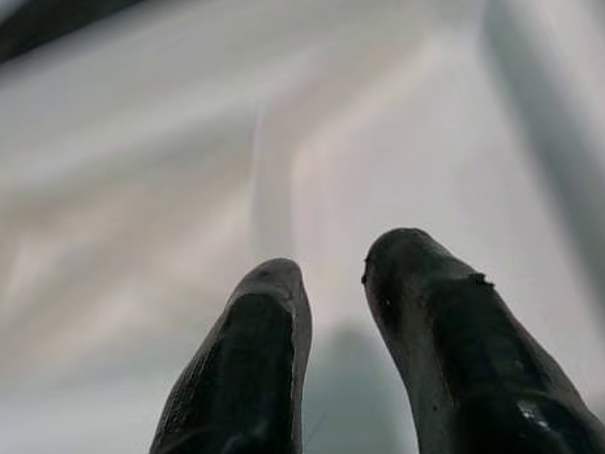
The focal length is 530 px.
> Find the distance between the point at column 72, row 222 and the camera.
approx. 26.3 centimeters
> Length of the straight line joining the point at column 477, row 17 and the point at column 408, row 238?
approx. 15.0 centimeters
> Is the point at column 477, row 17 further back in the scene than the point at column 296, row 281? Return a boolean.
true
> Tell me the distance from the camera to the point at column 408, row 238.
approx. 9.5 centimeters
